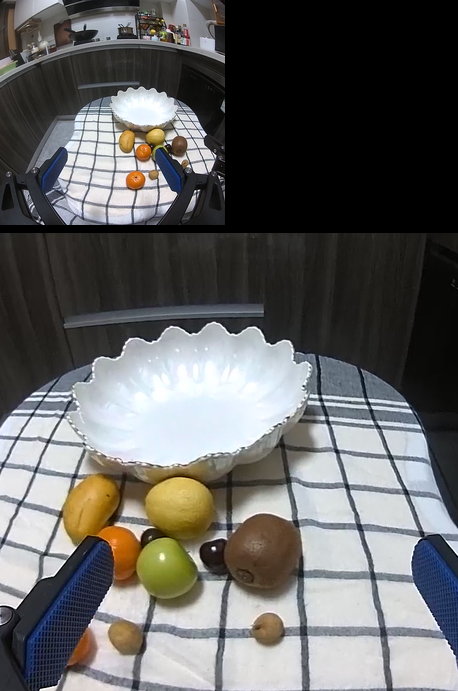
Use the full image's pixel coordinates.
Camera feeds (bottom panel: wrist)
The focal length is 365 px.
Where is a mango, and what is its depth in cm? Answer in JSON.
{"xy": [91, 504], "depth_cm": 30.8}
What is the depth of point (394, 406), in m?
0.468
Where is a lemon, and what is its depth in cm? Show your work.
Position in the image: (180, 506)
Endpoints: (151, 486), (209, 526)
Apparent span = sqrt((209 - 151)**2 + (526 - 486)**2) = 70 px
Actual span ~ 6.0 cm
Depth = focal length * actual span / apparent span = 365 * 6.0 / 70 = 31.3 cm
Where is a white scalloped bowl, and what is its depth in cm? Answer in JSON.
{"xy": [192, 403], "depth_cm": 46.9}
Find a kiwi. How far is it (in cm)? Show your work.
Position in the image: (262, 551)
Endpoints: (237, 527), (289, 575)
Apparent span = sqrt((289 - 237)**2 + (575 - 527)**2) = 71 px
Actual span ~ 5.4 cm
Depth = focal length * actual span / apparent span = 365 * 5.4 / 71 = 27.8 cm
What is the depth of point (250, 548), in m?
0.258
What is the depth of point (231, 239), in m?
0.785
